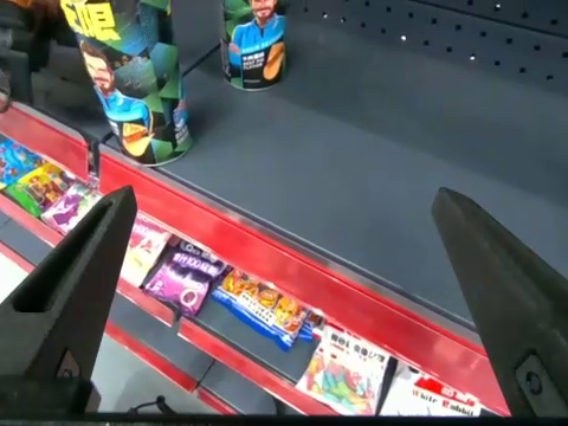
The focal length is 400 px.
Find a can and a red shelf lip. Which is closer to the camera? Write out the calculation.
Can: pixel (252, 37), depth ≈ 35.4 cm
Red shelf lip: pixel (413, 337), depth ≈ 26.0 cm
Compare the depths: 26.0 < 35.4
Answer: red shelf lip
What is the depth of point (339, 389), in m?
0.600
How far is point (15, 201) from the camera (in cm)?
85.3
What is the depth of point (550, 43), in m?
0.371
